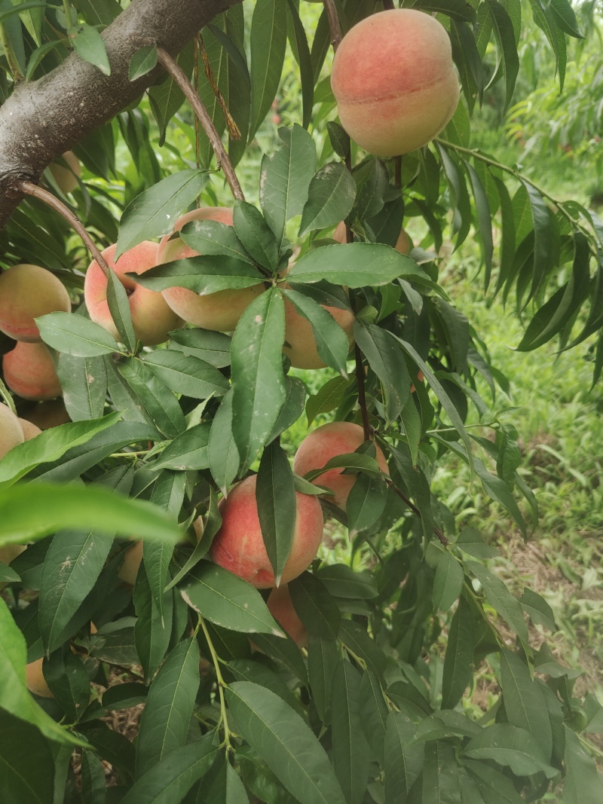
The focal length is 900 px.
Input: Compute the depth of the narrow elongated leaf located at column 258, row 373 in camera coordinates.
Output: About 21.3 inches from the camera.
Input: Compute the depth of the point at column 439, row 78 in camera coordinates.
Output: About 27.5 inches from the camera.
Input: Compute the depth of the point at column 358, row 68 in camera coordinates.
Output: About 27.6 inches from the camera.
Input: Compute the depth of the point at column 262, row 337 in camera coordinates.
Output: About 21.9 inches from the camera.
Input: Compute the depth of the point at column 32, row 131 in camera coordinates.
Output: About 27.1 inches from the camera.
